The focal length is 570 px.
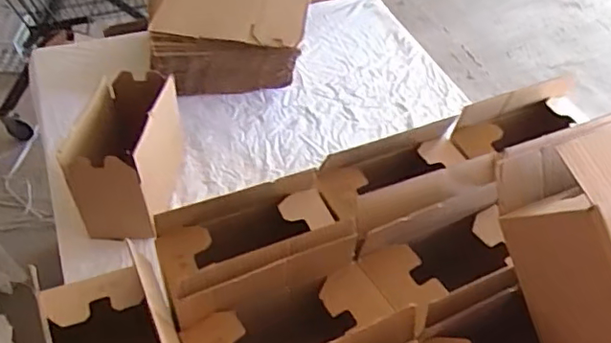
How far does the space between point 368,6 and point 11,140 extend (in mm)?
1494

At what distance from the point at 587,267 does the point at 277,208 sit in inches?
15.66

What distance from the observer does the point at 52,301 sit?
2.174 feet

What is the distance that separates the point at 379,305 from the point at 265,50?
64.5 cm

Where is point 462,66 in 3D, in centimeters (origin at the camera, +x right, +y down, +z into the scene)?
(74.9, -50.2, 273.6)

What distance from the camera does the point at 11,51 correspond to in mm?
2574

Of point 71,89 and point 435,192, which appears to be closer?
point 435,192

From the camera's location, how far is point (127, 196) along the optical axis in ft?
2.87

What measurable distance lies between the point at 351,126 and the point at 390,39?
32.7cm

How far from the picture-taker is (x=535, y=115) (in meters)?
0.97

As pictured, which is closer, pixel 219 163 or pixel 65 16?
pixel 219 163

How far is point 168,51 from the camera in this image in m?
1.14

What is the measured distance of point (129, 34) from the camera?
4.602 feet

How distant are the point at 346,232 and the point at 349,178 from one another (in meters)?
0.15

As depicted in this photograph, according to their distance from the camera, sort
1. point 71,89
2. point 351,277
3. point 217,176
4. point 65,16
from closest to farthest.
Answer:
point 351,277 < point 217,176 < point 71,89 < point 65,16

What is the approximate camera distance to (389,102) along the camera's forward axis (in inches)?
49.02

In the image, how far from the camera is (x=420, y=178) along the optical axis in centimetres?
76.4

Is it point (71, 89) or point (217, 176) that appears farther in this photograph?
point (71, 89)

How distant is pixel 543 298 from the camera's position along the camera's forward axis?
60.2 cm

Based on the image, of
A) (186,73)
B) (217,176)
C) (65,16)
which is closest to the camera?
(217,176)

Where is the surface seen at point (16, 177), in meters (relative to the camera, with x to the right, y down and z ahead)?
(-1.055, 0.023, 2.090)

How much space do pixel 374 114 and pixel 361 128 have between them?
0.177ft

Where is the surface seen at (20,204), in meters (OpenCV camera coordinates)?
(-0.998, 0.116, 2.004)
